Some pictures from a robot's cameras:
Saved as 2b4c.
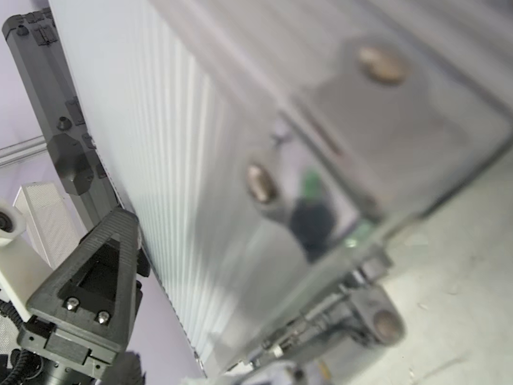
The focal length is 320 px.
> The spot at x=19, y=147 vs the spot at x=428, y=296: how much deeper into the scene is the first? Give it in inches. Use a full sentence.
Measured from the camera, the spot at x=19, y=147 sits behind the spot at x=428, y=296 by 24.4 in.
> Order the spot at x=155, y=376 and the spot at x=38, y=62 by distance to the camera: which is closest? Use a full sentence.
Between the spot at x=155, y=376 and the spot at x=38, y=62, the lens is nearest to the spot at x=38, y=62.
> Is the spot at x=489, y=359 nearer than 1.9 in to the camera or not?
No.
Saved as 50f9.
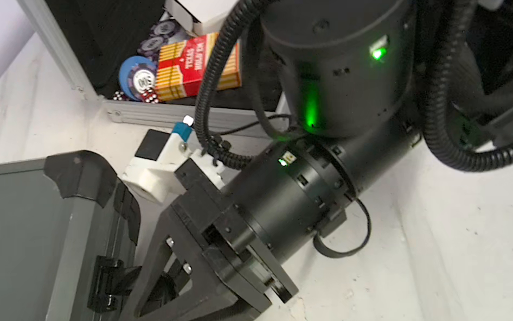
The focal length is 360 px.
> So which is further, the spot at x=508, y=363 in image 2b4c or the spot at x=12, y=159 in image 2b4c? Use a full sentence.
Out of the spot at x=508, y=363 in image 2b4c and the spot at x=12, y=159 in image 2b4c, the one further from the camera is the spot at x=12, y=159 in image 2b4c.
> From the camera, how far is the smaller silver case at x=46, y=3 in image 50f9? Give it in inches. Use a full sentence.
Looking through the camera, the smaller silver case at x=46, y=3 in image 50f9 is about 12.2 in away.
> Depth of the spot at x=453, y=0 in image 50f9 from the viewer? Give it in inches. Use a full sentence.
The distance from the camera to the spot at x=453, y=0 in image 50f9 is 6.5 in.
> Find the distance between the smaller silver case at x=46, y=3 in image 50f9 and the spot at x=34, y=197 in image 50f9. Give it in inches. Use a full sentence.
The straight-line distance between the smaller silver case at x=46, y=3 in image 50f9 and the spot at x=34, y=197 in image 50f9 is 6.7 in.
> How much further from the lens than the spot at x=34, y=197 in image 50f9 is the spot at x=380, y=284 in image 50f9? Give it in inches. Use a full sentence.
Measured from the camera, the spot at x=380, y=284 in image 50f9 sits behind the spot at x=34, y=197 in image 50f9 by 1.6 in.
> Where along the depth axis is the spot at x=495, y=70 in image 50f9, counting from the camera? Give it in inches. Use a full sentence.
The distance between the lens and the spot at x=495, y=70 in image 50f9 is 8.2 in.
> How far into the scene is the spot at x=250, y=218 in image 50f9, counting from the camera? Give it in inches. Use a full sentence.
Measured from the camera, the spot at x=250, y=218 in image 50f9 is 7.6 in away.
